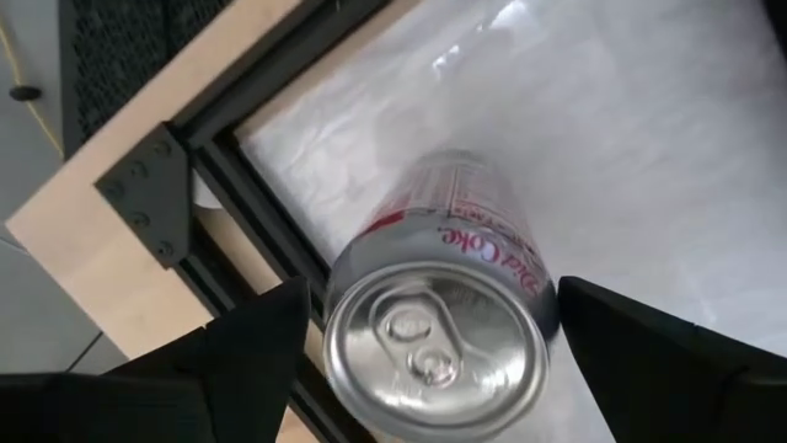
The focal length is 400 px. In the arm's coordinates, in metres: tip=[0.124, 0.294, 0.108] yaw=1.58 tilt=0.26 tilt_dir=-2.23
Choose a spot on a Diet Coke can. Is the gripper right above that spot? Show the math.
Diet Coke can: pixel (433, 332)
Spot straight below the gripper: (434, 294)
Offset right in the image ≈ 0.002 m
Offset up in the image ≈ -0.002 m
Image right, in the arm's axes = (cos(yaw), sin(yaw)) = (cos(1.58), sin(1.58)) = (-0.009, 1.000)
Image up, in the arm's axes = (-sin(yaw), cos(yaw)) = (-1.000, -0.009)
Move = offset right × image right + offset up × image up = 0.002 × (-0.009, 1.000) + (-0.002) × (-1.000, -0.009) = (0.002, 0.002) m
New position = tip + move = (0.124, 0.294) + (0.002, 0.002) = (0.126, 0.296) m
Length of the move = √(0.002² + 0.002²) = 0.003 m
Lined up (within 0.02 m)? 0.003 < 0.02, so yes
